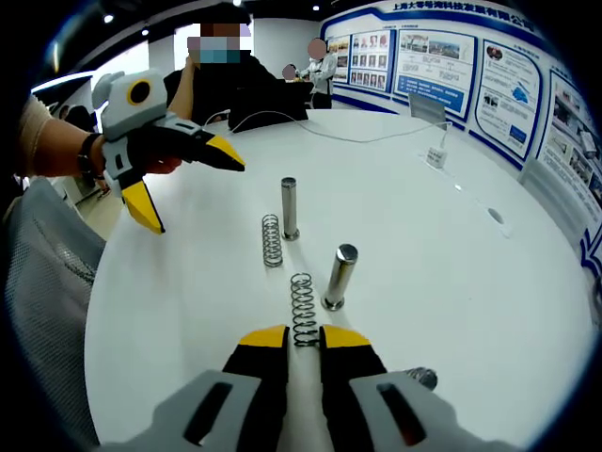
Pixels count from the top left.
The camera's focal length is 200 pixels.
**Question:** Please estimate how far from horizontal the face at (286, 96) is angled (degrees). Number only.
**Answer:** 72

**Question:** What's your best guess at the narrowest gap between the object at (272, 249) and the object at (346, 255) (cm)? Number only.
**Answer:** 4.5

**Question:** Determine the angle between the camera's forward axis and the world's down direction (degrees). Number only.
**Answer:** 47

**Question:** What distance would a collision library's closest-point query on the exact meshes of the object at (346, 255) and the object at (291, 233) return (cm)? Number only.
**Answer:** 6.4

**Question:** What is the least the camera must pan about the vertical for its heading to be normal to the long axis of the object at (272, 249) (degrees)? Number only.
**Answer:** 82

